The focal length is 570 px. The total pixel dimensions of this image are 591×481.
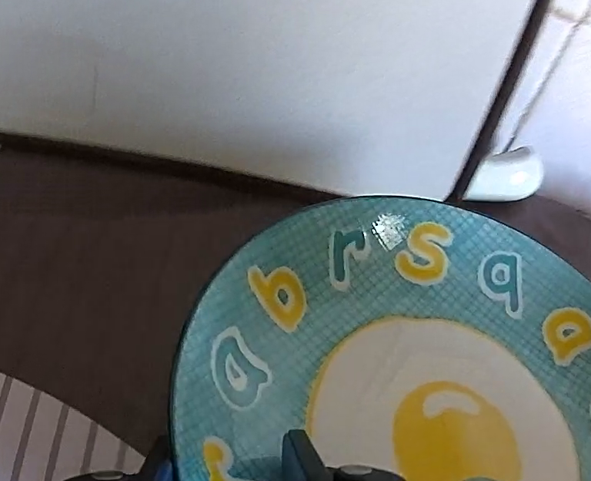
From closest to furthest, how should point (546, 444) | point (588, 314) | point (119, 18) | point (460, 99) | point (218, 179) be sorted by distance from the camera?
1. point (546, 444)
2. point (588, 314)
3. point (119, 18)
4. point (460, 99)
5. point (218, 179)

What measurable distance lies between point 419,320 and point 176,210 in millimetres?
136

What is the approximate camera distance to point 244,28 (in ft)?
0.828

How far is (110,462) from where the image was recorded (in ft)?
0.630

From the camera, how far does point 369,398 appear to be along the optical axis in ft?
0.599

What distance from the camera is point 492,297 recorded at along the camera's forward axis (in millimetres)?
218

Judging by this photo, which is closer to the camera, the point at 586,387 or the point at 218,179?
the point at 586,387

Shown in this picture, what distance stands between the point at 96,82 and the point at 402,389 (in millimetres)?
203

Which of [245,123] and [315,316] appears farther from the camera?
[245,123]

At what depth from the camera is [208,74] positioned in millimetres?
267

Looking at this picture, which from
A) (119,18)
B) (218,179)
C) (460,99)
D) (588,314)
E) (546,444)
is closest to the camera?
(546,444)

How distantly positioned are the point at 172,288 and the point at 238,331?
0.092 metres

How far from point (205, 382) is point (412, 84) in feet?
0.605

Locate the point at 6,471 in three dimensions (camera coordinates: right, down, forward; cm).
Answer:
(-10.4, 8.2, 17.7)

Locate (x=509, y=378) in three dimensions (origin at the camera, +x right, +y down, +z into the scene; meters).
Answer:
(0.082, 0.050, 0.203)

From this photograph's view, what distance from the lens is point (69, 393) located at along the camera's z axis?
0.671 feet

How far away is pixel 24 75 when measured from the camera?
261mm

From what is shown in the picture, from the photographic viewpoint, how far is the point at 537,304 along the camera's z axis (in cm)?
21.8

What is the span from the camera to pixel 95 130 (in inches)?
11.18

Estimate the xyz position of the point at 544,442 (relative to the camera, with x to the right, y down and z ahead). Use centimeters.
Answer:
(9.4, 7.0, 18.8)

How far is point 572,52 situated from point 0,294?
0.339 m

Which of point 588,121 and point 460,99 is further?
point 588,121

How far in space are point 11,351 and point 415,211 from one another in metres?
0.170
